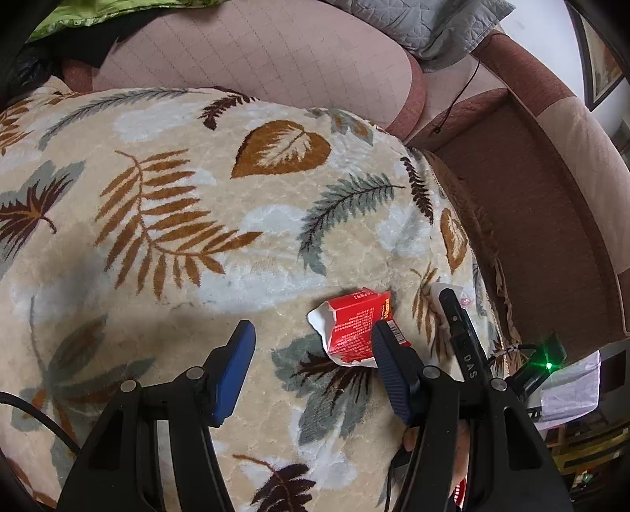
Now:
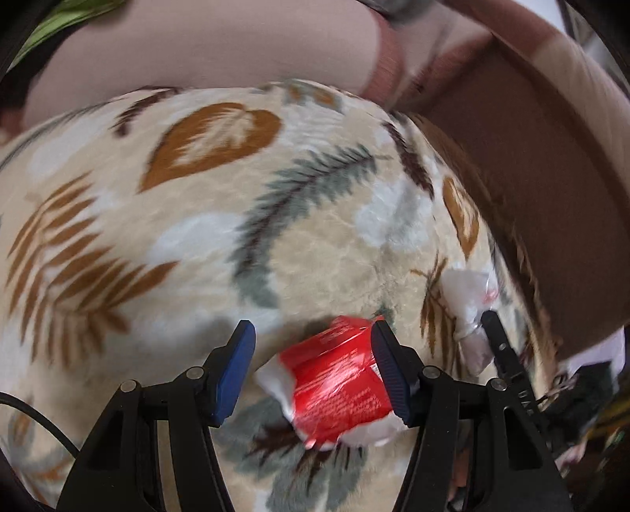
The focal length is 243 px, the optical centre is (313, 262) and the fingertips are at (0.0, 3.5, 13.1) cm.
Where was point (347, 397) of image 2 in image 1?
[364, 341]
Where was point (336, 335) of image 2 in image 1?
[361, 296]
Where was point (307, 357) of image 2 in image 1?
[344, 306]
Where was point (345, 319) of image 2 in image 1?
[367, 289]
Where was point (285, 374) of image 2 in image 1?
[330, 315]
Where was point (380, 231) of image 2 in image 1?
[392, 240]
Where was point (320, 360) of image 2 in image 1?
[351, 310]
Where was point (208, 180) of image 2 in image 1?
[282, 181]
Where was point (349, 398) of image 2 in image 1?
[365, 342]
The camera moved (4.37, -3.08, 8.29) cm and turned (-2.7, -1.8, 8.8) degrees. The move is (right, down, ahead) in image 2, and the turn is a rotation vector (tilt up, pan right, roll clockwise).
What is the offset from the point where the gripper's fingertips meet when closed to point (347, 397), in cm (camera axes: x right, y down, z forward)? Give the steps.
Match in image 1: (364, 341)
Lens distortion: too large to triangulate
Depth ≈ 13.6 cm
Right of the camera ≈ 2.1 cm
Down from the camera ≈ 8.6 cm
Offset = (right, down, depth) - fingertips = (2.1, 8.6, 13.6) - (0.0, 3.5, 13.1) = (2.1, 5.1, 0.5) cm
Would the fingertips close on that exact spot? no
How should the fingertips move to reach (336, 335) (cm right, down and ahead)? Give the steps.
Match in image 1: (361, 296)
Lens distortion: small
With the camera's turn undone = (361, 296) rotated by (2.7, 1.8, -8.8) degrees = (372, 276)
Disparity in y = 276 - 335 = -59 px
Pixels from centre = 276 - 262 = 14 px
Depth = (focal length × move down - pixels from centre × move ahead) / disparity = (243 × (-3.08) - 14 × 8.29) / (-59) = (-748.44 - 116.06) / (-59) = -864.5 / (-59) = 14.7 cm
Right of the camera ≈ 1.4 cm
Down from the camera ≈ 4.6 cm
Offset = (right, down, depth) - fingertips = (1.4, 4.6, 14.7) - (0.0, 3.5, 13.1) = (1.4, 1.1, 1.6) cm
Would the fingertips close on that exact spot? maybe
